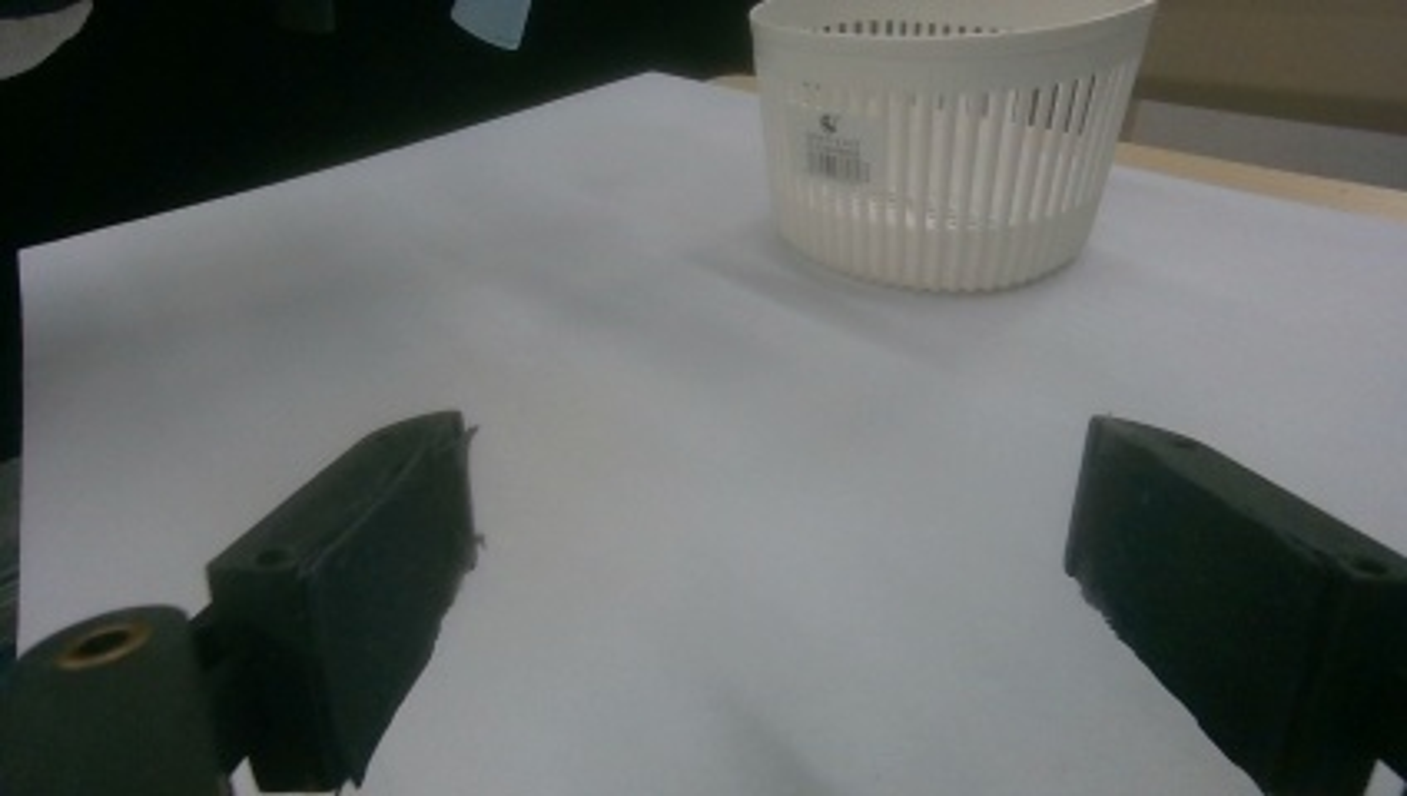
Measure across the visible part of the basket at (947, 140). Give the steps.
Real span ≈ 13.9 cm
Opposite edges: (764, 145), (1113, 145)
Span in pixels = 1113 - 764 = 349 px
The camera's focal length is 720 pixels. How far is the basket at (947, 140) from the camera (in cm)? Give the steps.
Depth = focal length · real span / span in pixels = 720 · 13.9 / 349 = 28.7 cm
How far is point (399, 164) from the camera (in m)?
0.496
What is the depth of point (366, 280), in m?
0.361
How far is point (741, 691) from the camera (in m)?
0.173
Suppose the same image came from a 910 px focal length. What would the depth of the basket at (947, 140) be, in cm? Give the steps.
Depth = focal length · real span / span in pixels = 910 · 13.9 / 349 = 36.2 cm
